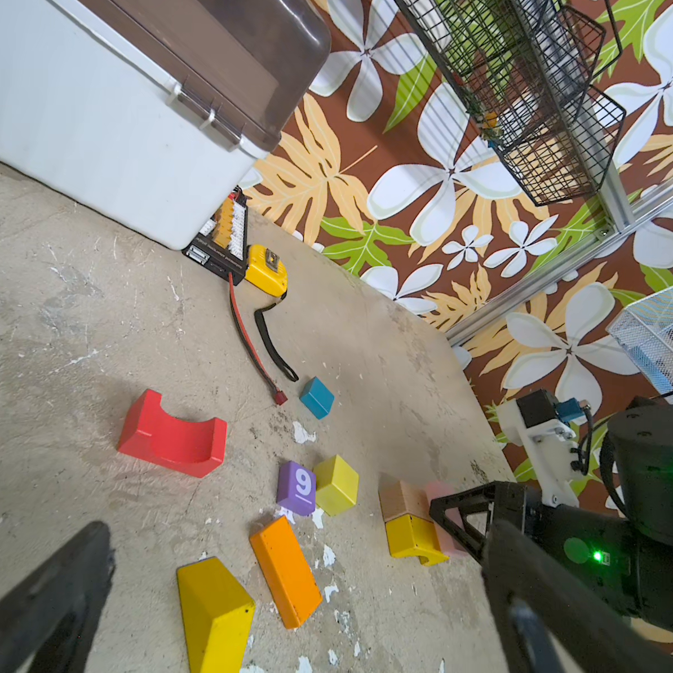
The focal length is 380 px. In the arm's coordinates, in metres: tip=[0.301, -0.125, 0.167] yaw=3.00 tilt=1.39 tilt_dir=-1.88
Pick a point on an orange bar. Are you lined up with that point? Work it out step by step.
Orange bar: at (287, 572)
Spot straight below the gripper: (61, 666)
Error right in the image ~ 0.117 m
Error up in the image ~ 0.056 m
Image right, in the arm's axes = (cos(yaw), sin(yaw)) = (cos(3.00), sin(3.00)) = (-0.990, 0.141)
Image up, in the arm's axes = (-sin(yaw), cos(yaw)) = (-0.141, -0.990)
Move = error right * image right + error up * image up = 0.117 * (-0.990, 0.141) + 0.056 * (-0.141, -0.990) = (-0.124, -0.039) m
New position = tip + move = (0.301, -0.125) + (-0.124, -0.039) = (0.177, -0.164) m
Distance to move = sqrt((-0.124)**2 + (-0.039)**2) = 0.130 m
Lined up (within 0.02 m)? 0.130 >= 0.02, so no
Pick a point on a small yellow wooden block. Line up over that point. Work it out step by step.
Small yellow wooden block: at (216, 601)
Spot straight below the gripper: (61, 666)
Error right in the image ~ 0.060 m
Error up in the image ~ 0.030 m
Image right, in the arm's axes = (cos(yaw), sin(yaw)) = (cos(3.00), sin(3.00)) = (-0.990, 0.141)
Image up, in the arm's axes = (-sin(yaw), cos(yaw)) = (-0.141, -0.990)
Move = error right * image right + error up * image up = 0.060 * (-0.990, 0.141) + 0.030 * (-0.141, -0.990) = (-0.064, -0.021) m
New position = tip + move = (0.301, -0.125) + (-0.064, -0.021) = (0.237, -0.146) m
Distance to move = sqrt((-0.064)**2 + (-0.021)**2) = 0.067 m
Lined up to begin with (within 0.02 m)? 0.067 >= 0.02, so no
